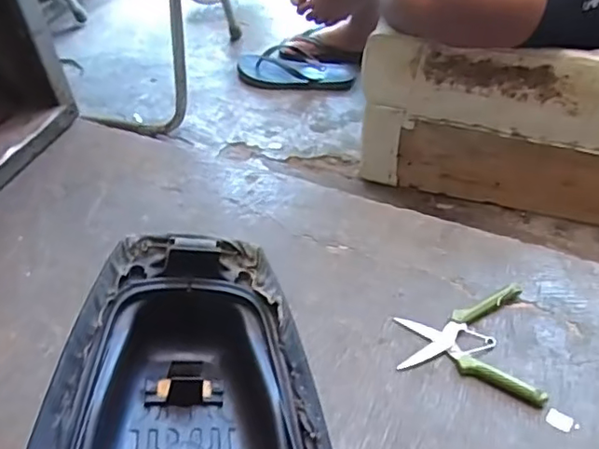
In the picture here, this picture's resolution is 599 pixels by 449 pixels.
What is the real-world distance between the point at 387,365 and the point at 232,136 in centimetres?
65.5

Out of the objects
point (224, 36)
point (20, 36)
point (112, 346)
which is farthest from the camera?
point (224, 36)

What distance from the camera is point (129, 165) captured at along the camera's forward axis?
36.22 inches

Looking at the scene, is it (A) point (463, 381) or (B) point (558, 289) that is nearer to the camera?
(A) point (463, 381)

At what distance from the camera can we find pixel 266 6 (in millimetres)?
1597

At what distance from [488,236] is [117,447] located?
533 mm

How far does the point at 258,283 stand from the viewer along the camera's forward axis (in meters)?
0.610

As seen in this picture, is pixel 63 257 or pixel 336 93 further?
pixel 336 93

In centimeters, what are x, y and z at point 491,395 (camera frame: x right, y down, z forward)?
(20.9, 18.6, 64.8)

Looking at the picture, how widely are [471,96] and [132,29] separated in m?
0.968

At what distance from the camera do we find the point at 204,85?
1.302 metres

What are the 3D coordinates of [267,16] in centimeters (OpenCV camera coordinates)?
(-8.5, -56.0, 160.3)

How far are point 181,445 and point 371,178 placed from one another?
0.643 metres

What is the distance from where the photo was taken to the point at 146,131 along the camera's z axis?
1.180 metres

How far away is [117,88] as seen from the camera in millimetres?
1336

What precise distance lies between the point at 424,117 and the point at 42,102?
1.997ft

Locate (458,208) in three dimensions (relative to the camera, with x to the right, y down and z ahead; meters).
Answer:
(0.278, -0.028, 1.039)

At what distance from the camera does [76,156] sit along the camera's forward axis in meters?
0.940

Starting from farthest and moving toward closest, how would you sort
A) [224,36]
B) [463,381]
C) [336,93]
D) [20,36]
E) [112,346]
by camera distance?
1. [224,36]
2. [336,93]
3. [20,36]
4. [463,381]
5. [112,346]

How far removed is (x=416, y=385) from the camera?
66.1cm

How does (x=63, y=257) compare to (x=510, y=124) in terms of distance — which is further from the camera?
(x=510, y=124)

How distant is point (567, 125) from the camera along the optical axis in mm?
884

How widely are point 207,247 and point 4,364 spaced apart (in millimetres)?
309
